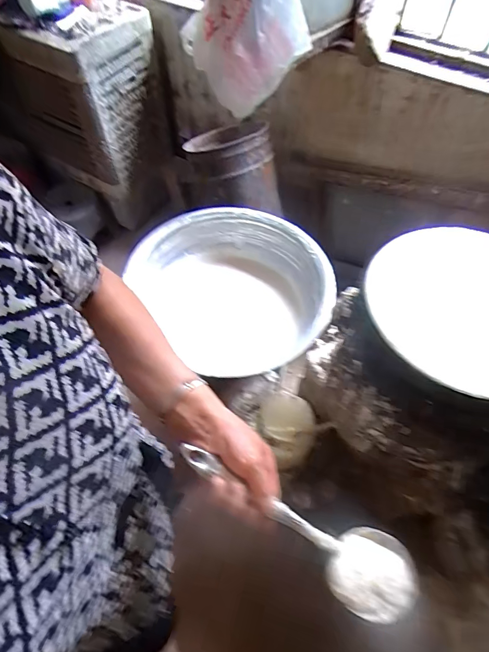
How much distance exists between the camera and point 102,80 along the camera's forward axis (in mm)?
1716

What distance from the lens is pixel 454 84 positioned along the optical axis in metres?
1.23

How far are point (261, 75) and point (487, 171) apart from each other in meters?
0.78

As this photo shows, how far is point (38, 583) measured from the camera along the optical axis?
0.24 metres

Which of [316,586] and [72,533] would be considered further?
[316,586]

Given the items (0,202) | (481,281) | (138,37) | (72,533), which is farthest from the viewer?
(138,37)

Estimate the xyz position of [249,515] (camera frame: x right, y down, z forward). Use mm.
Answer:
(18, 618, 1291)

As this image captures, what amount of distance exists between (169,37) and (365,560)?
2.29 m

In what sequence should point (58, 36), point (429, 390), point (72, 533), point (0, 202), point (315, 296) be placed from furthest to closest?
1. point (58, 36)
2. point (315, 296)
3. point (429, 390)
4. point (72, 533)
5. point (0, 202)

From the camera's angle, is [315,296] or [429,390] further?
[315,296]

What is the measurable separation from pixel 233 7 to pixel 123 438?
4.057 feet

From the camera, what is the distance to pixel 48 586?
25.2cm

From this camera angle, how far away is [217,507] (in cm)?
132.8

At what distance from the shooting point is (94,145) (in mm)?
1833

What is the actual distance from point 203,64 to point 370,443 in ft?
3.69

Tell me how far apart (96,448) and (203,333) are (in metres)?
0.83

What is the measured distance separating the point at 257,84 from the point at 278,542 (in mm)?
1385

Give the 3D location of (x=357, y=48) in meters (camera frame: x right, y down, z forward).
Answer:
(0.373, -0.914, 1.299)

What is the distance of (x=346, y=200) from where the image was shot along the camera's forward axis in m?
1.62

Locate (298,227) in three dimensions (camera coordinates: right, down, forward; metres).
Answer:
(0.154, -0.280, 1.123)

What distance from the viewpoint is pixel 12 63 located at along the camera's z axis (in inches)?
68.69

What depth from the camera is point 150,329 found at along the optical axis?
447 millimetres

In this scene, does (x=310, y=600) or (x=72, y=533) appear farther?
(x=310, y=600)
